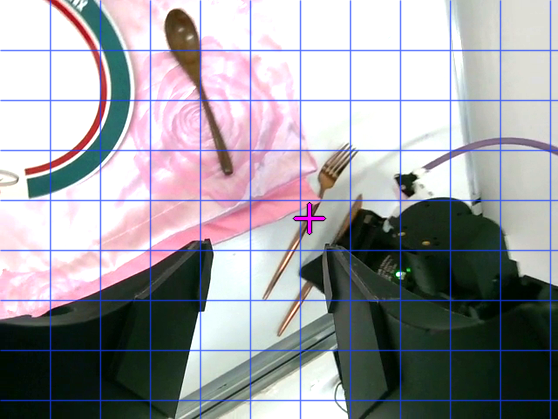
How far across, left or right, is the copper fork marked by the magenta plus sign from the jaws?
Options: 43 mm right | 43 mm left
43 mm right

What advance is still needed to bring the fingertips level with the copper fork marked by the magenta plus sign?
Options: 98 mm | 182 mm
182 mm

